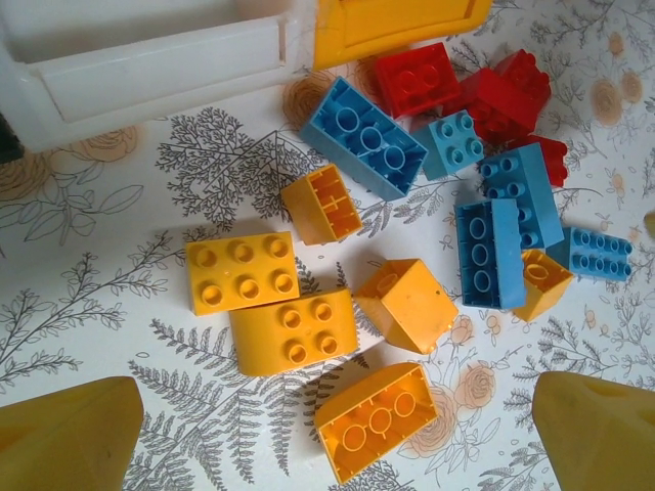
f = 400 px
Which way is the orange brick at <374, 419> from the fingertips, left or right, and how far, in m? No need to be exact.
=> 0.02 m right, approximately.
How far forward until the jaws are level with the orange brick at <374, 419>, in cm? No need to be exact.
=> Close to 7 cm.
